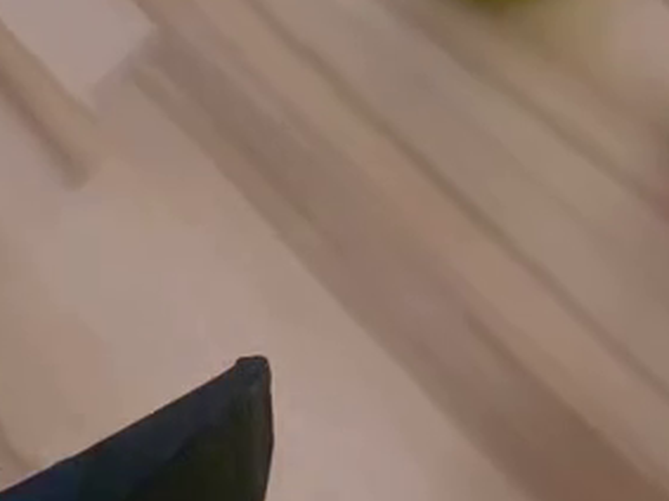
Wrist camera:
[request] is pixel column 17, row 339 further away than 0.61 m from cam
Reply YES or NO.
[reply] NO
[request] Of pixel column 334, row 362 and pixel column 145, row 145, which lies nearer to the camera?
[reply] Pretty sure it's pixel column 334, row 362.
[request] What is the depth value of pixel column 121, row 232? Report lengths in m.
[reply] About 0.281 m.
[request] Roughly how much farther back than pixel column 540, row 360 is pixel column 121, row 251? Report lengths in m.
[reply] Around 0.057 m, I think.
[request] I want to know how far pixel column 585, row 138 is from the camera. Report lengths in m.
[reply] Estimated at 0.236 m.
